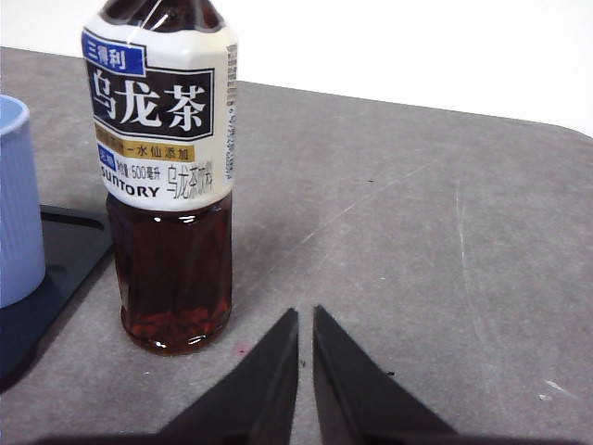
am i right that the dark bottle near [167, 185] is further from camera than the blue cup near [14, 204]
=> Nope
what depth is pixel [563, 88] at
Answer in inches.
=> Depth: 26.1in.
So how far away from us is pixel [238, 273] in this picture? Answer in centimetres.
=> Its depth is about 30.4cm.
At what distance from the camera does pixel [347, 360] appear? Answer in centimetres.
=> Maybe 8.9cm.
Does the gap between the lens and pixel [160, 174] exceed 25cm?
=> Nope
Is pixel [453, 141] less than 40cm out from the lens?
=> Nope
